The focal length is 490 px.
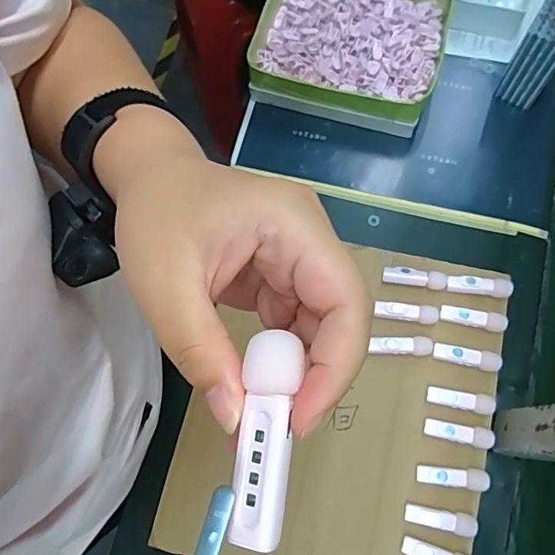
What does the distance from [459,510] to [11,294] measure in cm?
42.2

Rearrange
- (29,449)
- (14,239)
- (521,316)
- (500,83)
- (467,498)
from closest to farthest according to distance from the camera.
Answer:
(14,239) < (29,449) < (467,498) < (521,316) < (500,83)

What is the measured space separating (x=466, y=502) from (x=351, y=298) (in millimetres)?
394

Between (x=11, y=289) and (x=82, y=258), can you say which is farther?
(x=82, y=258)

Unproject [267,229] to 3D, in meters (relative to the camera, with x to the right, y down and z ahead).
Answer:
(-0.003, -0.015, 0.158)

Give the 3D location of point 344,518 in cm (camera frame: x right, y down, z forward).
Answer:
(6.4, 22.9, 46.0)

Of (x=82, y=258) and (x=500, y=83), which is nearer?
(x=82, y=258)

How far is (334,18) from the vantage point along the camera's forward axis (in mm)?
640

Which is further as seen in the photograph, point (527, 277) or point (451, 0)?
point (451, 0)

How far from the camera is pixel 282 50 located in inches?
26.13

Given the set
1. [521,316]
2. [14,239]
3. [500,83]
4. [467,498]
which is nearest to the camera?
[14,239]

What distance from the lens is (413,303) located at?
0.512m

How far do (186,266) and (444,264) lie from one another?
42.0 cm

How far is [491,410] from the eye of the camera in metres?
0.464

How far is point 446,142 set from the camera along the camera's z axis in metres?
0.644

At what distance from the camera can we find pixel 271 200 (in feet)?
0.527

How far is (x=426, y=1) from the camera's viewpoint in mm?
653

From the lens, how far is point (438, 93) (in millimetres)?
667

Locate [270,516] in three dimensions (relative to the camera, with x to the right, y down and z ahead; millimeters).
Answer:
(-2, 71, 144)

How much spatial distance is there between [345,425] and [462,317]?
161mm

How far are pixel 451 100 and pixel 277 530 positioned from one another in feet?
2.114

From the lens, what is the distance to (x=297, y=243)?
155mm

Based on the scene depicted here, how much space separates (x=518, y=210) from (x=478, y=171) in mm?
69
